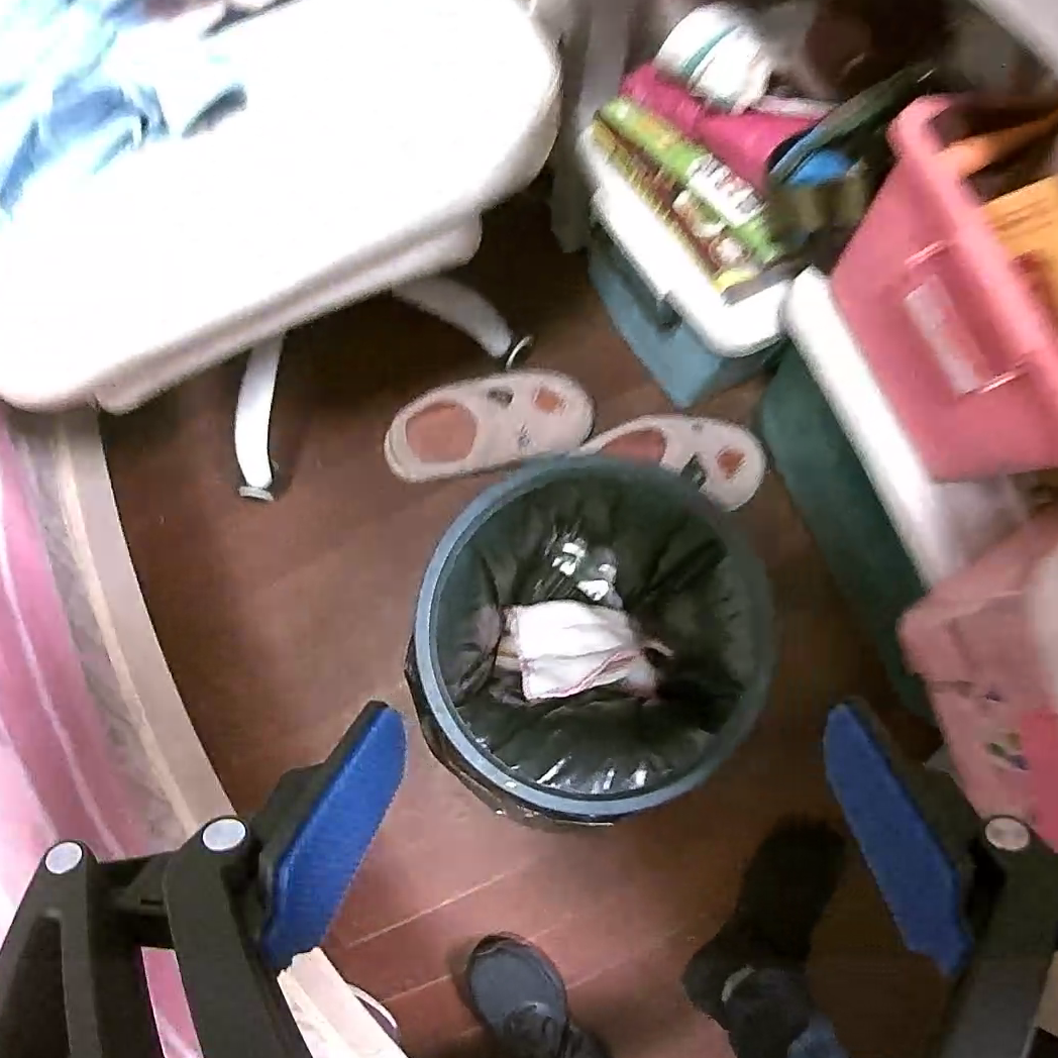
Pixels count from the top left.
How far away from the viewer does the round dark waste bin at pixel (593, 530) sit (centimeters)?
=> 57.8 cm.
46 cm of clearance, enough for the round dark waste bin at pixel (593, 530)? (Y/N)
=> Y.
